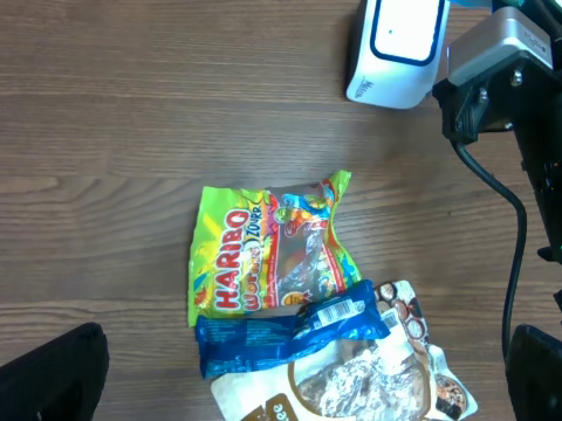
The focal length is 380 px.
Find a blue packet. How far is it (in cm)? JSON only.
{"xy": [289, 333], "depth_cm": 36.8}
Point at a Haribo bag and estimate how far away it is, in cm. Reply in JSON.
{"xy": [259, 263], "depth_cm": 38.1}
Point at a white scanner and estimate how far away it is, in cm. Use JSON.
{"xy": [395, 47], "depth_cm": 39.3}
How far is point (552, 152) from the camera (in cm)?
24.5
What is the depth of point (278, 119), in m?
0.43
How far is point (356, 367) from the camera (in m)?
0.38
